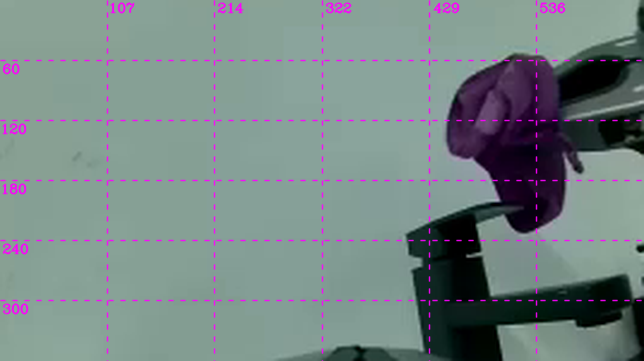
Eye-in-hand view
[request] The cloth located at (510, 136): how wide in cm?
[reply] 6.7cm
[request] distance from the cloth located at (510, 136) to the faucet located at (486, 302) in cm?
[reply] 10.5cm
